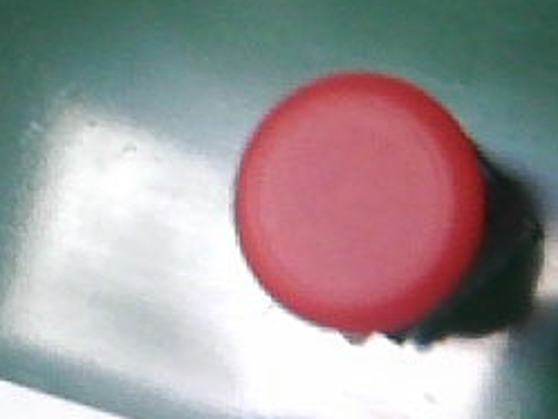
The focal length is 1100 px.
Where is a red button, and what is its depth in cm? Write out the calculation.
Position in the image: (361, 178)
Endpoints: (360, 75), (360, 332)
Size in pixels = 332 − 75 = 257 px
Real size ≈ 3.4 cm
Depth = focal length × real size ÷ size in pixels = 1100 × 3.4 ÷ 257 = 14.6 cm
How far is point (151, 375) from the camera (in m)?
0.243
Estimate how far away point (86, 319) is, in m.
0.247
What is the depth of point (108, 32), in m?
0.252
